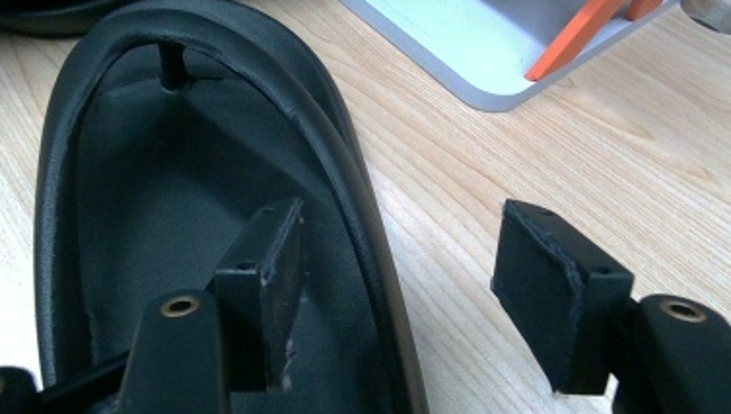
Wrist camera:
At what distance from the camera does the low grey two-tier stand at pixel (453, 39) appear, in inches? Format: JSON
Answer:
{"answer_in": 9.3}
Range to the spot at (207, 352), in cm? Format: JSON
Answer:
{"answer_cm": 5.7}
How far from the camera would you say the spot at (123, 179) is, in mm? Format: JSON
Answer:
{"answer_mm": 169}
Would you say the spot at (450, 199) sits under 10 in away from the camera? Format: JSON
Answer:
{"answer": true}
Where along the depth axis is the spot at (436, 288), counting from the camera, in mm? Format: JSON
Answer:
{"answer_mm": 165}
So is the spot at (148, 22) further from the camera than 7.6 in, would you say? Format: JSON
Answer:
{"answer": false}
